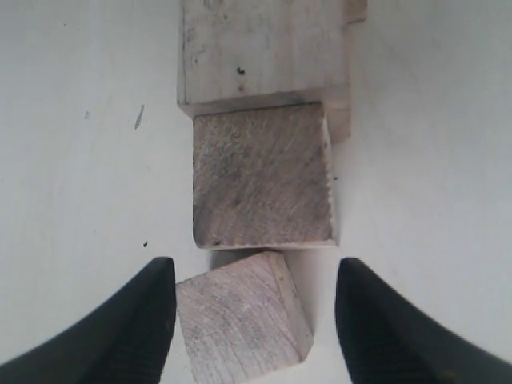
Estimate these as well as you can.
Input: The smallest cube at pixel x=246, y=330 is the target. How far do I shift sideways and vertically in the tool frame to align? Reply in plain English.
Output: In the gripper's frame, pointing the fingers straight at the smallest cube at pixel x=246, y=330 calls for a shift of 0.2 in to the left and 1.0 in down.
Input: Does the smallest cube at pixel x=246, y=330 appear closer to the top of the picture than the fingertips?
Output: No.
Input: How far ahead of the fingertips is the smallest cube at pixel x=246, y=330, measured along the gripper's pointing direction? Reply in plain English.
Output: The smallest cube at pixel x=246, y=330 lies ahead of the gripper tips, along the gripper axis, by 0.4 in.
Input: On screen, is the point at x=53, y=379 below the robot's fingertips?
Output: Yes.
